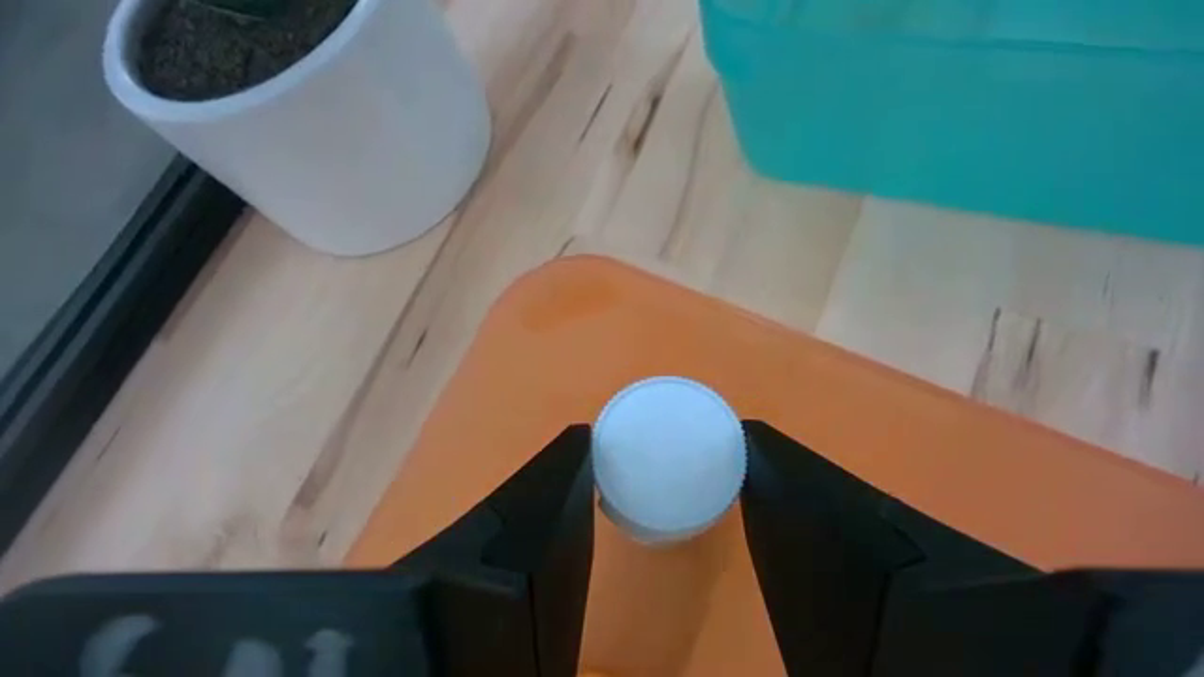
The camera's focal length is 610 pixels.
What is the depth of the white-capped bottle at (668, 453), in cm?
9.9
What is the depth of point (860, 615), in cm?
6.3
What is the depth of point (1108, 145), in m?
0.141
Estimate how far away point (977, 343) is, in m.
0.167
